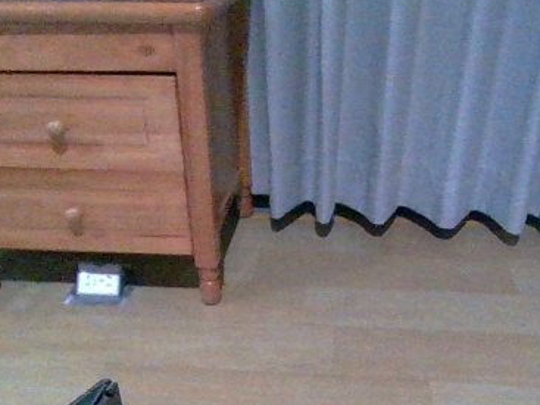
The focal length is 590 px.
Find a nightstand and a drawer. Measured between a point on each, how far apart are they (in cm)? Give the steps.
Nightstand: at (83, 117), depth ≈ 85.8 cm
Drawer: at (53, 121), depth ≈ 86.4 cm
Offset across the image ≈ 4.7 cm
Depth offset = 86.4 - 85.8 = 0.6 cm
Straight-line distance = √(offset across the image² + depth offset²) = √(4.7² + 0.6²) = 4.7 cm
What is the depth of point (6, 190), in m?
0.928
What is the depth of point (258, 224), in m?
1.313
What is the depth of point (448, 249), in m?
1.215
